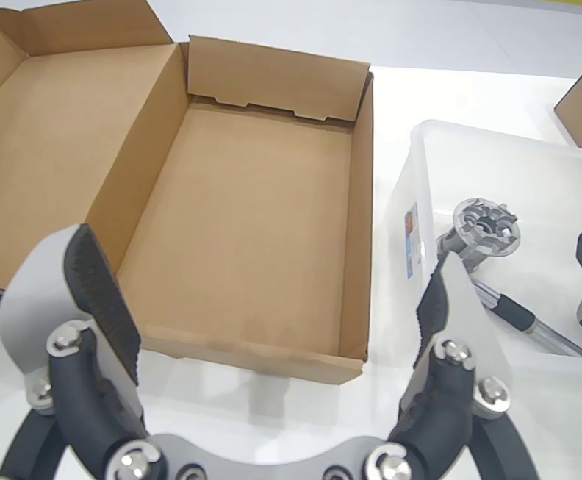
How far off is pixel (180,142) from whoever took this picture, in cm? approximately 37.8 cm
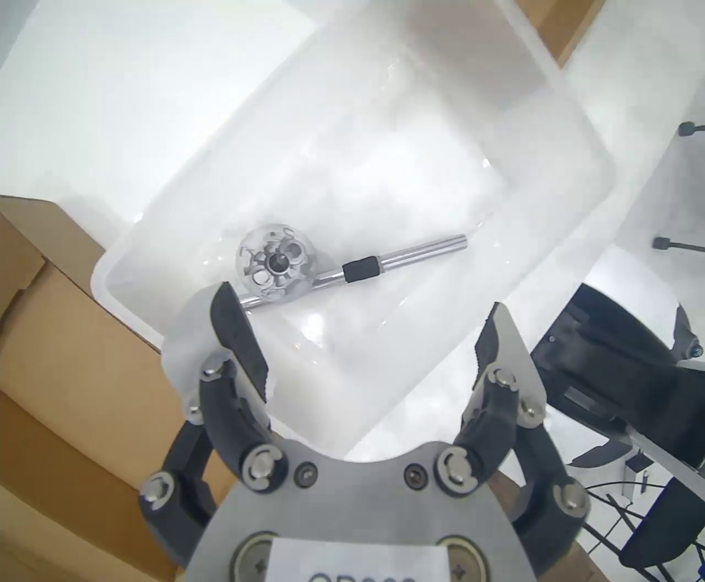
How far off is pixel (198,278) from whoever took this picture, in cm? approximately 23.8 cm
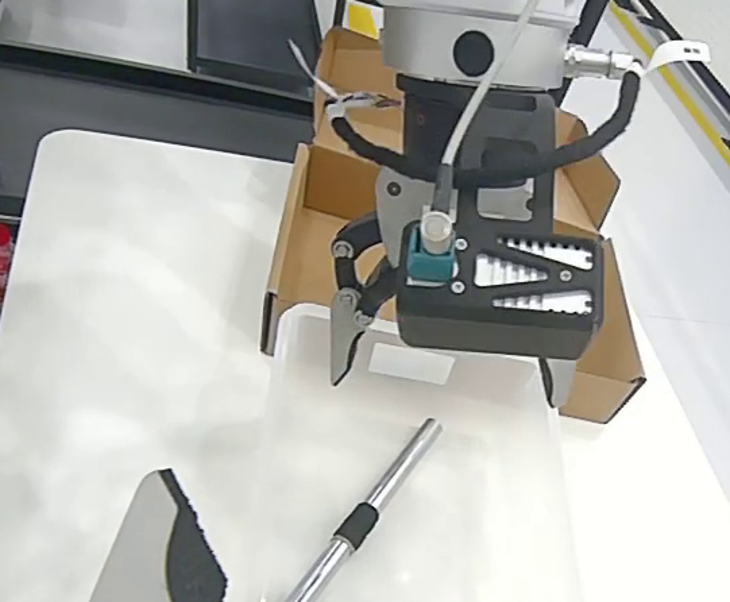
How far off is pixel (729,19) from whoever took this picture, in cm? approximately 247.5 cm
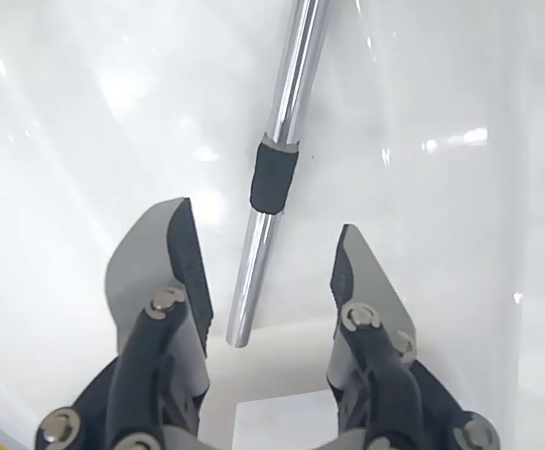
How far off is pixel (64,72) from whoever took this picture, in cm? approximately 15.5 cm
